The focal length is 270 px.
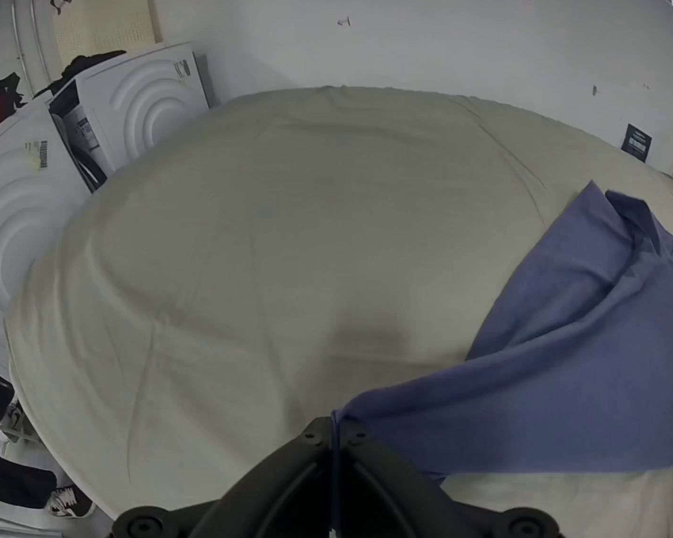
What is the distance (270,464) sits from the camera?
0.065 m

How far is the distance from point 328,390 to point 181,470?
0.364 ft

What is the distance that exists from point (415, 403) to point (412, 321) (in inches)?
2.48

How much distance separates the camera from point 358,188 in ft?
0.979

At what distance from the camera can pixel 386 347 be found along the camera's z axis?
0.549ft

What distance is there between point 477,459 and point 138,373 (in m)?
0.245

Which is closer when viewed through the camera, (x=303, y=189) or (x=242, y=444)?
(x=242, y=444)

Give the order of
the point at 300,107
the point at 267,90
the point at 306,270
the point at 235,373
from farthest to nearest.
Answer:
1. the point at 267,90
2. the point at 300,107
3. the point at 306,270
4. the point at 235,373

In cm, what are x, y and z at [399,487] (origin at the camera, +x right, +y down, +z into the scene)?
(1.7, 5.8, 5.5)

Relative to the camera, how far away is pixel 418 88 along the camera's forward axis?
86.5 centimetres

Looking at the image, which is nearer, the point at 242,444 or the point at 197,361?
the point at 242,444

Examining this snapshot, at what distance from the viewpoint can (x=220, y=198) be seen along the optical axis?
31.9 cm

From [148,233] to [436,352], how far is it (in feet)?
1.139

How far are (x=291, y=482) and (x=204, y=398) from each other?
123 mm

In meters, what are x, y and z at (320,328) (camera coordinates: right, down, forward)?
(-0.011, 0.041, 0.182)

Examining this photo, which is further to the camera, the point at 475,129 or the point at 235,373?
the point at 475,129

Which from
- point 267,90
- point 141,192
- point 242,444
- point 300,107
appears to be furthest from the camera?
point 267,90

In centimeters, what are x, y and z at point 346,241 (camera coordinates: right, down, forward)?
(0.9, -2.4, 23.9)

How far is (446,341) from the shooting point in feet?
0.546

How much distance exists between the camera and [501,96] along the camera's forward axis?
780 millimetres

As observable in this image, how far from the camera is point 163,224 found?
0.980ft

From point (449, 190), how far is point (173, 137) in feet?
2.419

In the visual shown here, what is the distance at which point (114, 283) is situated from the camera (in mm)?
233
